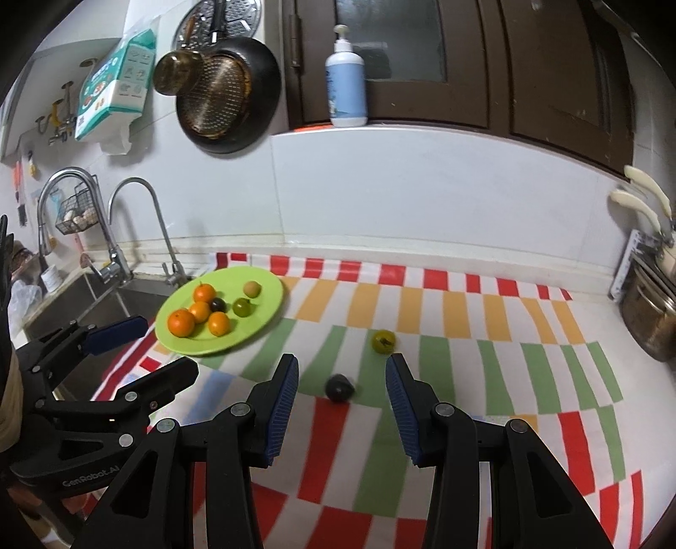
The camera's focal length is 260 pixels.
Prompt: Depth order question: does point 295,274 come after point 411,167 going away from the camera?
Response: Yes.

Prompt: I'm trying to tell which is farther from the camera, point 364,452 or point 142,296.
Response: Point 142,296 is deeper.

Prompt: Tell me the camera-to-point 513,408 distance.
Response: Looks like 215 millimeters.

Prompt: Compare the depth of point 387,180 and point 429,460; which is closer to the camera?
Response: Point 429,460, I think.

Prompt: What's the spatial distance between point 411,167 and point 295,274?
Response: It comes to 272 millimeters.

